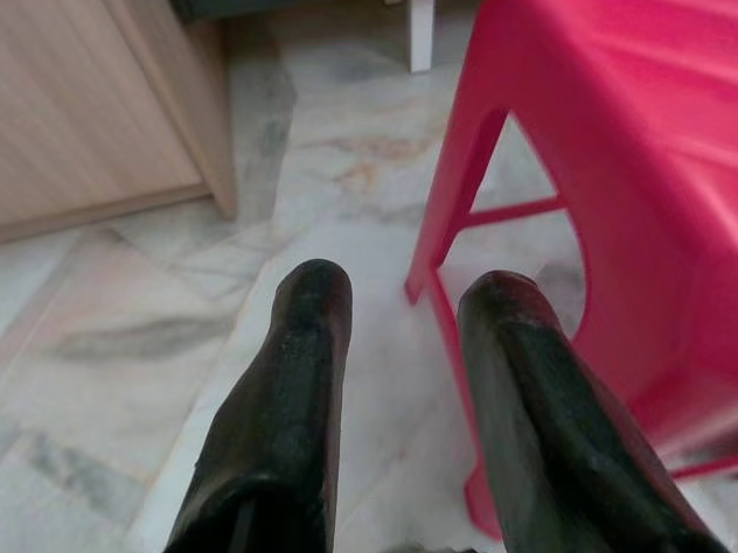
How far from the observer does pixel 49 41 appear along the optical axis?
46.8 centimetres

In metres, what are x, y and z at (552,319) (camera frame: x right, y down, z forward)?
(0.031, 0.007, 0.079)

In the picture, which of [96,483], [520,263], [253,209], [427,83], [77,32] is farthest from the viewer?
[427,83]

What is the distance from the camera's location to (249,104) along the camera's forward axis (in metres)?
0.889

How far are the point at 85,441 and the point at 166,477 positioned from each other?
0.121 metres

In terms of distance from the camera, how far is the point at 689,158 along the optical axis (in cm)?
17.4

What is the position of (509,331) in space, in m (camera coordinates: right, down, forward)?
(0.022, 0.009, 0.076)

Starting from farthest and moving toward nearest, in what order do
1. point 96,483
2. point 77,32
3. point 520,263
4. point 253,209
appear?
point 253,209 > point 520,263 > point 96,483 > point 77,32

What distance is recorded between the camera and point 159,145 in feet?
1.969

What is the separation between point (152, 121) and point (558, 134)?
0.502 meters

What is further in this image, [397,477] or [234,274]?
[234,274]

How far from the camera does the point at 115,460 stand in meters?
0.579

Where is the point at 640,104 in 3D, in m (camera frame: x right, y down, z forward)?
(0.111, -0.070, 0.191)

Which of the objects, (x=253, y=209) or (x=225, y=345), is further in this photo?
(x=253, y=209)

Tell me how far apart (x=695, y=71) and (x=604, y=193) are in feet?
0.207

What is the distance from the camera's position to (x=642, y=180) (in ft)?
0.601

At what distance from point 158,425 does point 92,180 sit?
1.096 feet

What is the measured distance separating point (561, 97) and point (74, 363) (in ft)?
2.251

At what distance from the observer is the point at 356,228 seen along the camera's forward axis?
0.736 metres

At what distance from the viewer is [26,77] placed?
0.494 metres

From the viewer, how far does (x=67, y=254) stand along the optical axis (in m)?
0.756

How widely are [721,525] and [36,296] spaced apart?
93.3 cm

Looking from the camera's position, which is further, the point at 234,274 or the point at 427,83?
the point at 427,83
